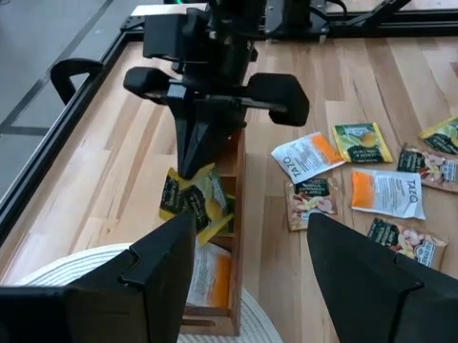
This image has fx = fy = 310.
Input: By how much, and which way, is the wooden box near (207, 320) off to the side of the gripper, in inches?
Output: Something like 1.2 in left.
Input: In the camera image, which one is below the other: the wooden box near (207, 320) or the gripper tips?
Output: In the camera image, the wooden box near (207, 320) is below the gripper tips.
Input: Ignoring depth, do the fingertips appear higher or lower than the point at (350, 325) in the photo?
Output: In the photo, the fingertips appear higher than the point at (350, 325).
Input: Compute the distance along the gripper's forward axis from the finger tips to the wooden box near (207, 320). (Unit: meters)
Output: Approximately 0.105 m.
